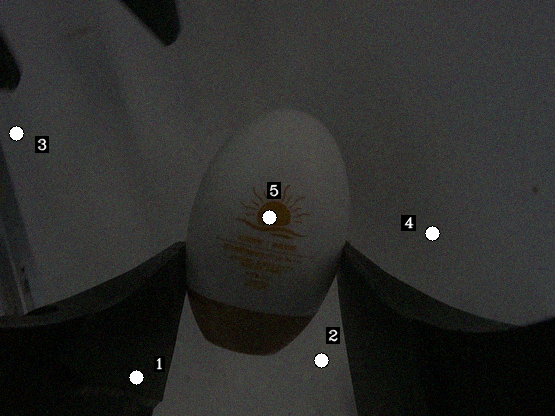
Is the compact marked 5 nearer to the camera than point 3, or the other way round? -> compact marked 5
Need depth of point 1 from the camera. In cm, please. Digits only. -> 9.2
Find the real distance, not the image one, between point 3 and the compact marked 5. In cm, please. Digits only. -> 34.2
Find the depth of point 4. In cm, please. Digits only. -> 32.2
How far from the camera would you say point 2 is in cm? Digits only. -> 31.5
